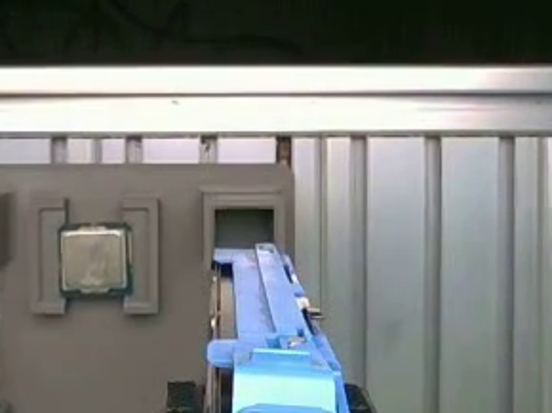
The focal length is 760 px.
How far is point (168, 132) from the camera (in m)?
0.402
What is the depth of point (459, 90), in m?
0.404
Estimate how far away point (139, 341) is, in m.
0.392
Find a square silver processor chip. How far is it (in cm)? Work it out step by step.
Location: (96, 250)
Opposite edges: (94, 225), (94, 294)
Size in the image = 294 - 225 = 69 px
Physical size ~ 3.5 cm
Depth = focal length * physical size / size in the image = 760 * 3.5 / 69 = 38.6 cm
